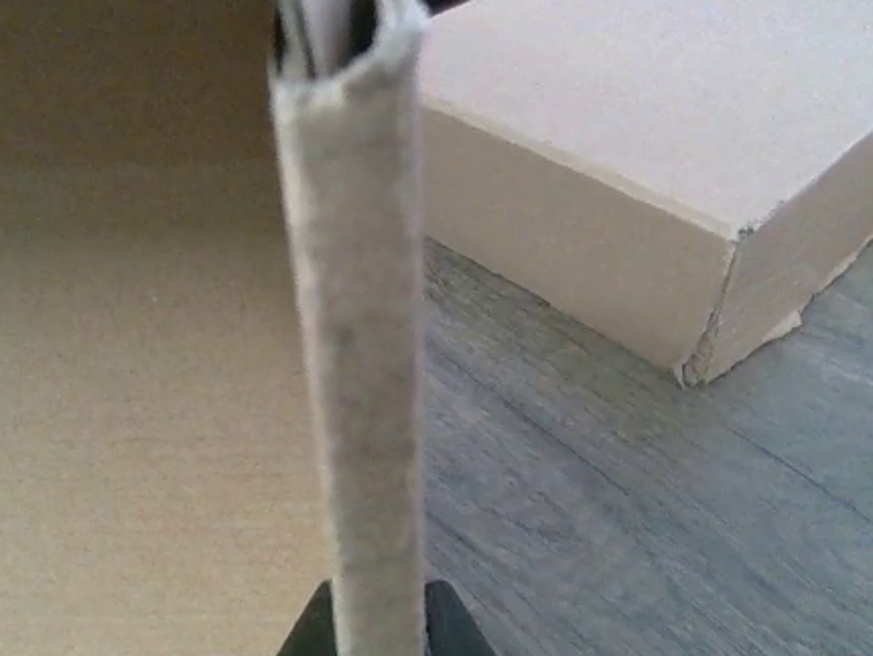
Assuming the gripper does not move, does the cardboard at column 679, row 122 need to slide leftward to line up with it? (Y/N)

Y.

To end up at the box at column 29, row 553, does the cardboard at column 679, row 122 have to move farther from the camera or closer to it?

Closer.

Answer down or up: on screen, which way is the cardboard at column 679, row 122 from the box at column 29, row 553?

Up.

Which sideways direction is away from the box at column 29, row 553 for the gripper, left or right?

Right.

